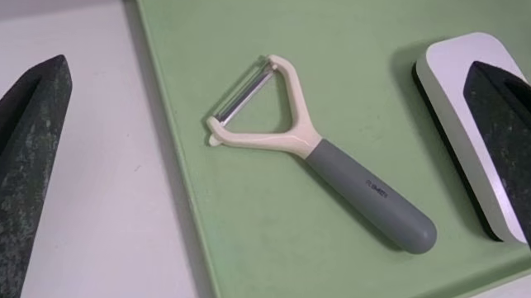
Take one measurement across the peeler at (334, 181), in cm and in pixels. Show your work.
Real size ~ 13.3 cm
Endpoints: (238, 92), (409, 252)
Size in pixels = sqrt((409 - 238)**2 + (252 - 92)**2) = 234 px
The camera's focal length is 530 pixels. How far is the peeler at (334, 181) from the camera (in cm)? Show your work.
Distance = focal length * real size / size in pixels = 530 * 13.3 / 234 = 30.1 cm
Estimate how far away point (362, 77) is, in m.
0.347
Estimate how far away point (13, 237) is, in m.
0.088
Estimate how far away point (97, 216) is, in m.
0.286
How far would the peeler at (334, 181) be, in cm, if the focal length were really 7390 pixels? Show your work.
Distance = focal length * real size / size in pixels = 7390 * 13.3 / 234 = 420.0 cm
